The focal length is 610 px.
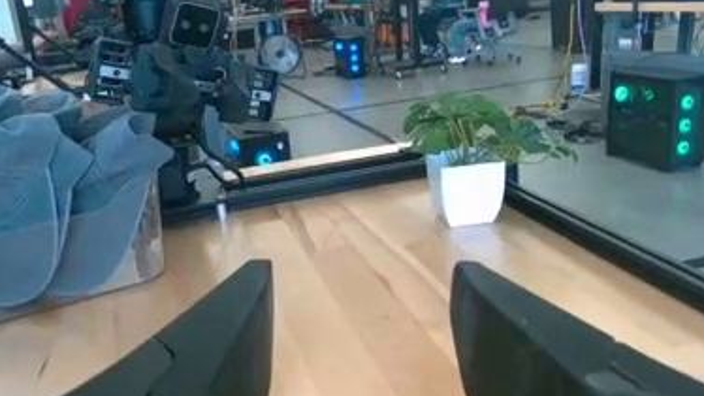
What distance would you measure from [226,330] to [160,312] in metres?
0.47

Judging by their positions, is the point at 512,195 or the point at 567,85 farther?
the point at 567,85

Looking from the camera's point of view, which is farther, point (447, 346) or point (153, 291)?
point (153, 291)

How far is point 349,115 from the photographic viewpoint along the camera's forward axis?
13.790ft

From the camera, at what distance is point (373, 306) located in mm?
505

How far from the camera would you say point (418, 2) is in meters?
5.02

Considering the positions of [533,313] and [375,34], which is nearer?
[533,313]

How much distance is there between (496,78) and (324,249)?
172.17 inches

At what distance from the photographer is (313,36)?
5029 mm

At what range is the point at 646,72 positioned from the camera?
330.7 cm

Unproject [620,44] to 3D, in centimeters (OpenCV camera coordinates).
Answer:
(163.9, -94.5, 391.1)

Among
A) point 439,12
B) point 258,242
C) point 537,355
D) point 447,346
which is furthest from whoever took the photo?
point 439,12

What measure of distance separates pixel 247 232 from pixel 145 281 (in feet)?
0.46

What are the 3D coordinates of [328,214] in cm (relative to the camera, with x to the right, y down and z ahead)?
(-2.9, 1.8, 72.0)

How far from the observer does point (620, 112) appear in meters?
3.52

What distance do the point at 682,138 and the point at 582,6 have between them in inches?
52.35

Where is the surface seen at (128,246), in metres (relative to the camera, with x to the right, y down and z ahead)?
(-0.209, 0.045, 0.557)

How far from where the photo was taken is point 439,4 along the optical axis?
5.04 metres

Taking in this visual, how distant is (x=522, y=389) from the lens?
8.2 centimetres

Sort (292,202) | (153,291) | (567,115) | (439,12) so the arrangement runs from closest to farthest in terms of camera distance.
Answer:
(153,291), (292,202), (567,115), (439,12)

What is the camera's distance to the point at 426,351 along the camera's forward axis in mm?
438

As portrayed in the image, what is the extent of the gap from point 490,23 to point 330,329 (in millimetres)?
4943

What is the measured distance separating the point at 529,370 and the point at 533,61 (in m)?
5.17
